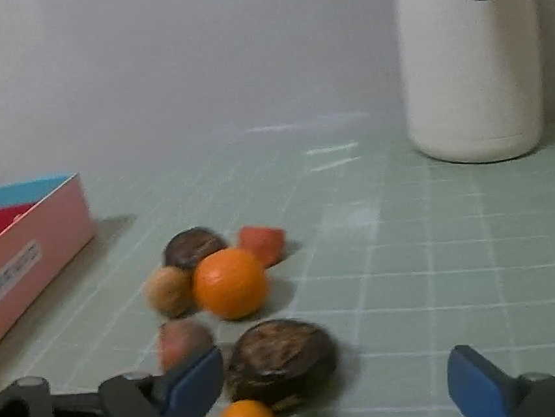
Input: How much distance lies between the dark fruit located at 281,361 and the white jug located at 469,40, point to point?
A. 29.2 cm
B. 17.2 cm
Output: A
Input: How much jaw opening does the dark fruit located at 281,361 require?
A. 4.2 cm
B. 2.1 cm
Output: A
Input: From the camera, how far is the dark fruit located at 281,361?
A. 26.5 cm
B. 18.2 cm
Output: B
